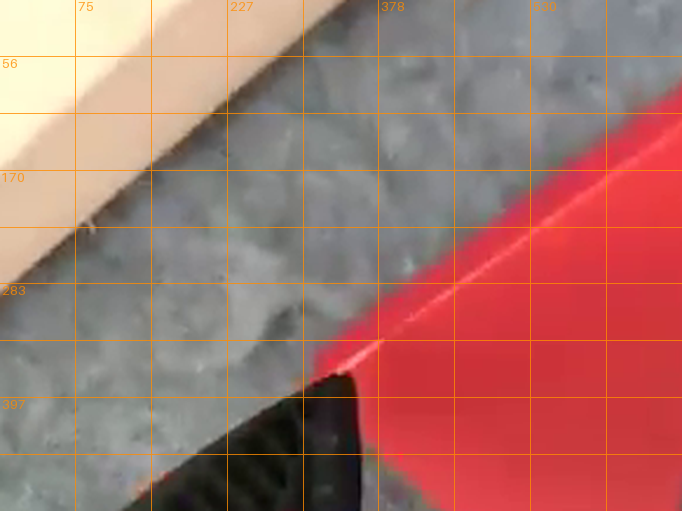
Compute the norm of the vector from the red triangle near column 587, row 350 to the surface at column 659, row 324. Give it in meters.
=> Approximately 0.009 m.
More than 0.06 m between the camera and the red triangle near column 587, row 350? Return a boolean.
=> true
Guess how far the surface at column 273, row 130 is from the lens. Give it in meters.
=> That's 0.130 m.
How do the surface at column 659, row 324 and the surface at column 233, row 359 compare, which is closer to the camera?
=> I'd say the surface at column 659, row 324.
